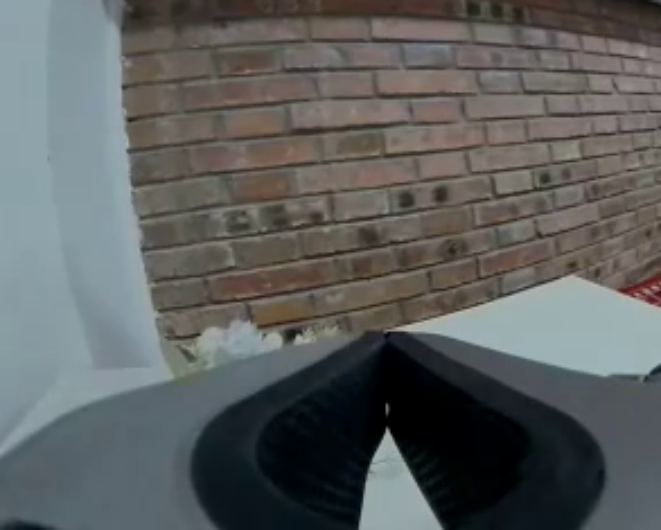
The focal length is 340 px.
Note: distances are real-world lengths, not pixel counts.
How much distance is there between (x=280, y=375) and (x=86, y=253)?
49.7 centimetres

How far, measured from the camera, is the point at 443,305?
2.408 feet

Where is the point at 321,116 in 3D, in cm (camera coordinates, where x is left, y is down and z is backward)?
(2.2, -27.1, -58.7)

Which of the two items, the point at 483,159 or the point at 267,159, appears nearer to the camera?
the point at 267,159

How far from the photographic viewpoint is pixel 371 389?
10.8cm

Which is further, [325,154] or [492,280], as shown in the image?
[492,280]

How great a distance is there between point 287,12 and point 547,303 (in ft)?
2.23

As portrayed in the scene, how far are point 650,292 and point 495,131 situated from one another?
693 millimetres

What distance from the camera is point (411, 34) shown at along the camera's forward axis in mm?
562

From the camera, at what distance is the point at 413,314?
2.383 feet

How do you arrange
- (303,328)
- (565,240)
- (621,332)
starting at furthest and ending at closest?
(565,240)
(303,328)
(621,332)

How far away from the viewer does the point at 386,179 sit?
2.092 ft

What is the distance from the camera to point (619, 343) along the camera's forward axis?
33.3 centimetres

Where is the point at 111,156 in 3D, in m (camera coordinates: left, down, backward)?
(0.380, -0.163, -0.523)

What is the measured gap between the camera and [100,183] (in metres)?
0.49

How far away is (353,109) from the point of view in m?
0.59

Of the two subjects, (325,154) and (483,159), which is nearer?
(325,154)

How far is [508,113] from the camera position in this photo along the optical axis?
0.64 m

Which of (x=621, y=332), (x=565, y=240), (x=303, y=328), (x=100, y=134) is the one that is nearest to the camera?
(x=621, y=332)

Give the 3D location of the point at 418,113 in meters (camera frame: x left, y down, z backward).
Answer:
(-0.173, -0.297, -0.611)

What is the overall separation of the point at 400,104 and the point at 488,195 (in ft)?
0.92

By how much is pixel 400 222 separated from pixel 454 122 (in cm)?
24.0

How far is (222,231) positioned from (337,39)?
1.384 feet
